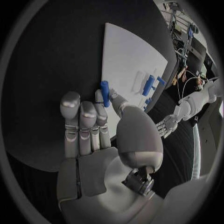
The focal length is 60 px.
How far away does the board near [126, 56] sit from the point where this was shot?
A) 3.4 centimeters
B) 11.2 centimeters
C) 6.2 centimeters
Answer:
B
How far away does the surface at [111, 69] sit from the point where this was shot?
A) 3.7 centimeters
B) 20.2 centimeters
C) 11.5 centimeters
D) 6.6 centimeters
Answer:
C
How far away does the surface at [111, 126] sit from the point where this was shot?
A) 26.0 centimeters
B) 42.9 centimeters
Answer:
A
